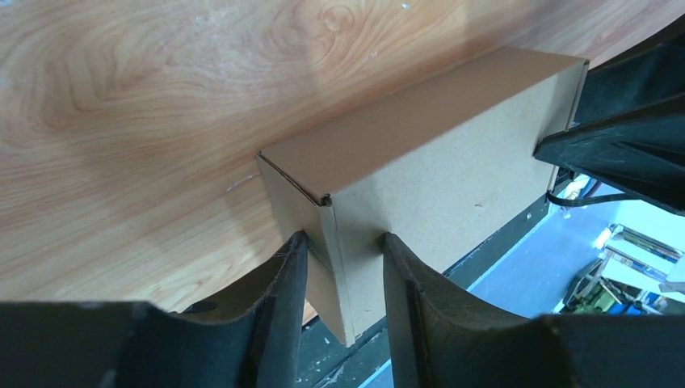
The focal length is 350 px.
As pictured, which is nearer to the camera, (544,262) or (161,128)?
(161,128)

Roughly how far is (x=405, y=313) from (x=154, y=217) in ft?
0.339

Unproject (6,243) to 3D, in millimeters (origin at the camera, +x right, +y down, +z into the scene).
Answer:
(-109, 15, 110)

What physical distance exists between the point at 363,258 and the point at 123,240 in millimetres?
93

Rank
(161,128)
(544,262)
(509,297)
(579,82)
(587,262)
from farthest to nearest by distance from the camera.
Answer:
(587,262), (544,262), (509,297), (579,82), (161,128)

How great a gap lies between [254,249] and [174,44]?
97 mm

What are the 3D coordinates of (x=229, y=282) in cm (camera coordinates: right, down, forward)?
(-5.9, 4.2, 17.2)

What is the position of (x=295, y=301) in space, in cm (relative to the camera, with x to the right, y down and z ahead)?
(-1.6, 3.2, 10.6)

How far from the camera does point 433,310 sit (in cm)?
7.0

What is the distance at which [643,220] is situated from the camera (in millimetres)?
662

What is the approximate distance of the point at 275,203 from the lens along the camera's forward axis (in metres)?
0.158

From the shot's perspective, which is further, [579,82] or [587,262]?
[587,262]

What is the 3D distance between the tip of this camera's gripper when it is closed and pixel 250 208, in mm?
47

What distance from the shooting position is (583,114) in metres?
0.224

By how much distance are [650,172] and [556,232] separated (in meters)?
0.323

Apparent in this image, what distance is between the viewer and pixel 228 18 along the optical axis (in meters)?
0.120

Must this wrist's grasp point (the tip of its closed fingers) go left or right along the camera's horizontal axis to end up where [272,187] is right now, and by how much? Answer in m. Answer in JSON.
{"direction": "left", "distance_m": 0.031}

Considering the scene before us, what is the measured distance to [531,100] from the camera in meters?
0.174

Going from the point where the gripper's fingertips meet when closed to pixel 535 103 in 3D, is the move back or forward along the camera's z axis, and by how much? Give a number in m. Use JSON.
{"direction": "forward", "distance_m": 0.028}

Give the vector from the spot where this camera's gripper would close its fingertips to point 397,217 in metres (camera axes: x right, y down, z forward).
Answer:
(0.022, -0.009, -0.003)

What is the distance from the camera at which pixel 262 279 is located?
9.1 cm

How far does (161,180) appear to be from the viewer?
0.131 meters

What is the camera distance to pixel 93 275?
0.131m

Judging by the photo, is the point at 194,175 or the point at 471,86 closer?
the point at 194,175

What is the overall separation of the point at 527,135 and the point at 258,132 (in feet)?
0.457

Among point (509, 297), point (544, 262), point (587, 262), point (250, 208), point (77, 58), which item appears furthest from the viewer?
point (587, 262)

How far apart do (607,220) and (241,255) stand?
735 millimetres
